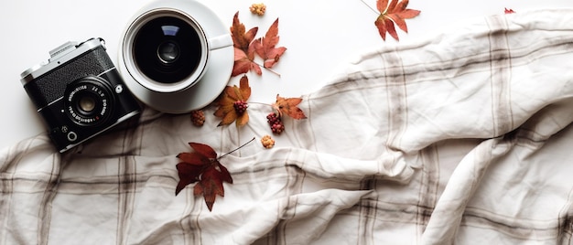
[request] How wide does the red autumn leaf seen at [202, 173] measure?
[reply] 0.066 m.
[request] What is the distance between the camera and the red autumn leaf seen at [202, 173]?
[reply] 1.097 m.
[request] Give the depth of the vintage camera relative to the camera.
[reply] 1.030 m.
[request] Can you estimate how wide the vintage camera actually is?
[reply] 0.115 m.
